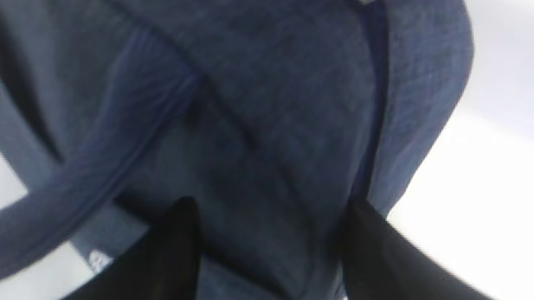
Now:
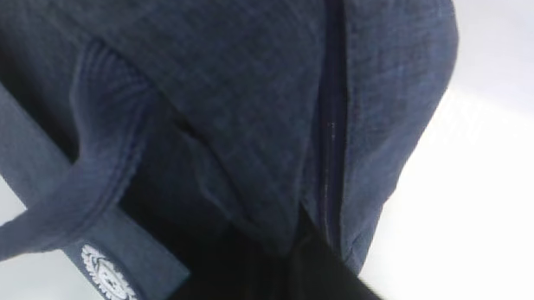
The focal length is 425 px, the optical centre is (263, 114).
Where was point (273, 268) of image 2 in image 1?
on the gripper
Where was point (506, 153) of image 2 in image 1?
[495, 182]
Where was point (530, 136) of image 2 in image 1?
[517, 167]
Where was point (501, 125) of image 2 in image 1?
[491, 156]
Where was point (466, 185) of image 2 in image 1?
[456, 211]
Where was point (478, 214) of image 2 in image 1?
[465, 240]
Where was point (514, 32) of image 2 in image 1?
[507, 68]
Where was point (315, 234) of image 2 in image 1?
on the gripper
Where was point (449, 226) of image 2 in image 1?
[438, 249]
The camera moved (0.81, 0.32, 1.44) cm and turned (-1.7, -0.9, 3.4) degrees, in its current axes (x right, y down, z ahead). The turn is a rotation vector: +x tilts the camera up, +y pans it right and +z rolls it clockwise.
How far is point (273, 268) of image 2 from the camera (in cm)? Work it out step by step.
Match in image 1: it moves with the camera, so can't triangulate
Estimated depth ≈ 9.2 cm
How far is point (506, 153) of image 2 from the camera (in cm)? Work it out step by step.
Match in image 1: (495, 182)
Lens distortion: small
Corrected for the turn = (495, 182) rotated by (1.7, 0.9, -3.4) degrees = (506, 156)
Parallax in y = 156 - 153 = 3 px, too small to triangulate
Estimated depth ≈ 29.5 cm
